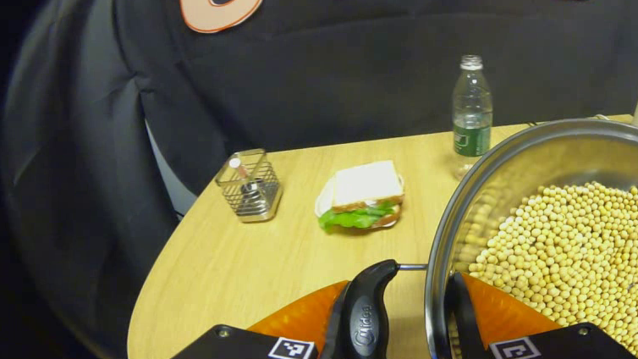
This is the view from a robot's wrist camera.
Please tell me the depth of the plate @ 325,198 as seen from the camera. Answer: About 41.9 cm
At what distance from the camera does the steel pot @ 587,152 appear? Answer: About 13.3 cm
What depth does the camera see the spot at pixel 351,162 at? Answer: About 51.1 cm
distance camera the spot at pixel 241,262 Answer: About 37.2 cm
